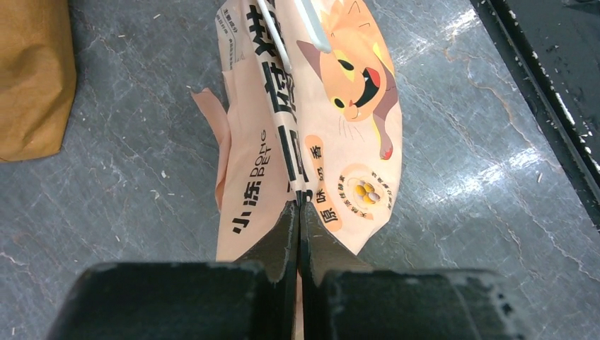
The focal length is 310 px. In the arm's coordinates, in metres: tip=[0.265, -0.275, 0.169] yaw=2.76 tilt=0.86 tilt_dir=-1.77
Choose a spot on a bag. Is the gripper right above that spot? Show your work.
Bag: pixel (38, 78)
Spot straight below the gripper: (334, 183)
Gap right in the image ≈ -0.284 m
Gap up in the image ≈ 0.103 m
Image right, in the arm's axes = (cos(yaw), sin(yaw)) = (cos(2.76), sin(2.76)) = (-0.928, 0.372)
Image up, in the arm's axes = (-sin(yaw), cos(yaw)) = (-0.372, -0.928)
Move = gap right * image right + gap up * image up = -0.284 * (-0.928, 0.372) + 0.103 * (-0.372, -0.928) = (0.225, -0.201) m
Goal = tip + move = (0.265, -0.275) + (0.225, -0.201) = (0.490, -0.476) m
Length of the move = sqrt(0.225^2 + (-0.201)^2) = 0.302 m
Lined up (within 0.02 m)? 0.302 >= 0.02, so no
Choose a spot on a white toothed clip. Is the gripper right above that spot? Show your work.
White toothed clip: pixel (313, 19)
Spot straight below the gripper: (334, 183)
Gap right in the image ≈ 0.000 m
Gap up in the image ≈ 0.105 m
Image right, in the arm's axes = (cos(yaw), sin(yaw)) = (cos(2.76), sin(2.76)) = (-0.928, 0.372)
Image up, in the arm's axes = (-sin(yaw), cos(yaw)) = (-0.372, -0.928)
Move = gap right * image right + gap up * image up = 0.000 * (-0.928, 0.372) + 0.105 * (-0.372, -0.928) = (-0.039, -0.097) m
Goal = tip + move = (0.265, -0.275) + (-0.039, -0.097) = (0.226, -0.372) m
Length of the move = sqrt((-0.039)^2 + (-0.097)^2) = 0.105 m
Lined up (within 0.02 m)? 0.105 >= 0.02, so no
